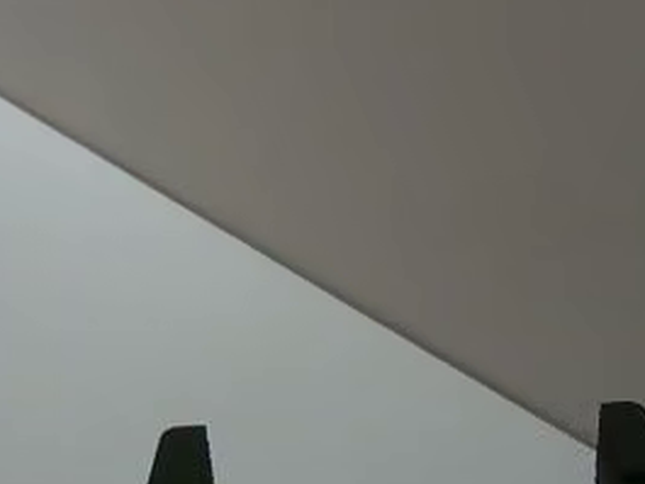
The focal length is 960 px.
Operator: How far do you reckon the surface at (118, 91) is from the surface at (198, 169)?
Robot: 0.054 meters
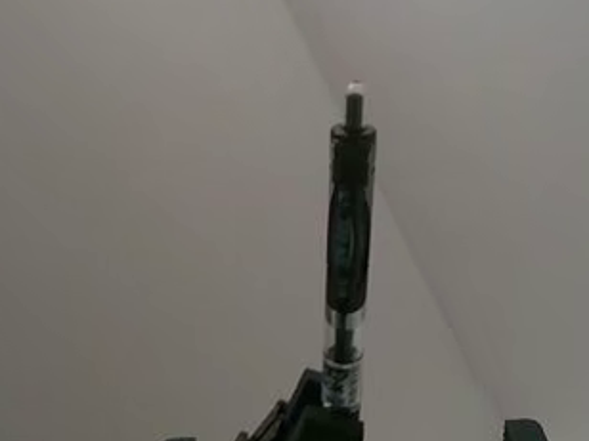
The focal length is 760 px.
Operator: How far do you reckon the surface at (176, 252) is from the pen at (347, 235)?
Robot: 0.658 meters
